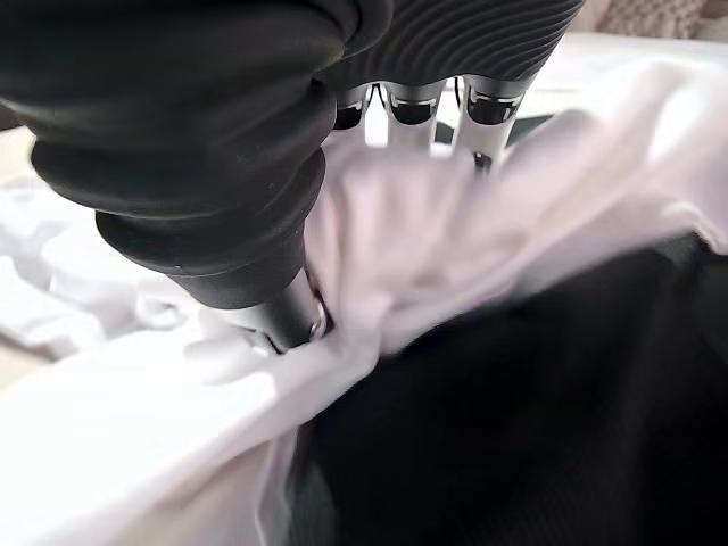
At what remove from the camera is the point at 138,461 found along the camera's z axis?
0.10 meters

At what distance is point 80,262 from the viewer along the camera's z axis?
0.20 m

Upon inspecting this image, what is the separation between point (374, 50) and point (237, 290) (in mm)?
55

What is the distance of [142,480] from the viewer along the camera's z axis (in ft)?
0.30

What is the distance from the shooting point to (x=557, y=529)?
0.08 m

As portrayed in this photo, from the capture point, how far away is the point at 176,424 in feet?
0.33

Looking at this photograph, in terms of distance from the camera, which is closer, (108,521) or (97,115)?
(97,115)

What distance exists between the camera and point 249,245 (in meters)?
0.06

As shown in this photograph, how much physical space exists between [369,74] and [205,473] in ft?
0.34

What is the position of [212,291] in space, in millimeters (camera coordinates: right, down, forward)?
(-25, 0, 67)

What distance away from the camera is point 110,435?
4.27 inches

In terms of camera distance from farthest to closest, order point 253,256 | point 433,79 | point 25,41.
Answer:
point 433,79 → point 253,256 → point 25,41

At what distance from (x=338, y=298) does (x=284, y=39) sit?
5.5 cm

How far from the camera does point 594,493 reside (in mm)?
88

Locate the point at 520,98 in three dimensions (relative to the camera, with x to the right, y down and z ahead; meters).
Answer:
(0.048, -0.053, 0.099)

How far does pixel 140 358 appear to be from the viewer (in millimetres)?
133

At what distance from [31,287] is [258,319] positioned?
0.648ft

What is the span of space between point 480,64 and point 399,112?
0.03 m

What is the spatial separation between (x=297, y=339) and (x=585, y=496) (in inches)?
3.15

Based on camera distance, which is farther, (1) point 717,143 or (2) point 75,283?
(2) point 75,283

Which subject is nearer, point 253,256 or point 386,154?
point 253,256

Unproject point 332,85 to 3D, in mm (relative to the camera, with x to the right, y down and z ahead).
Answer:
(-3, -45, 80)

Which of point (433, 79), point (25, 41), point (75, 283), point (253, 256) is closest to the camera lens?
point (25, 41)
